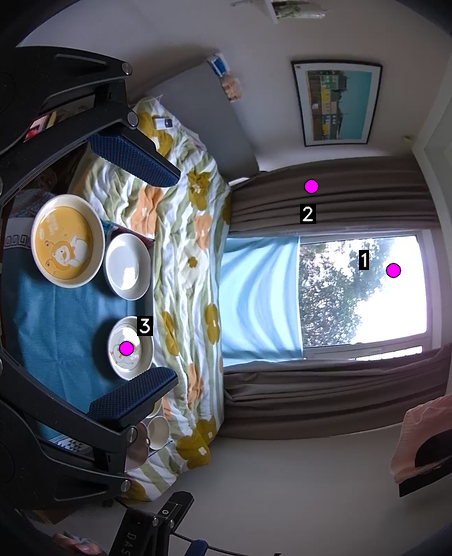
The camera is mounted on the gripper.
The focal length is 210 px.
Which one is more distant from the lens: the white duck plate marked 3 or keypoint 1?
Keypoint 1.
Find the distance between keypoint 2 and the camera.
About 1531 millimetres.
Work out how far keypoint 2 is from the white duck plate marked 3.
About 1640 millimetres.
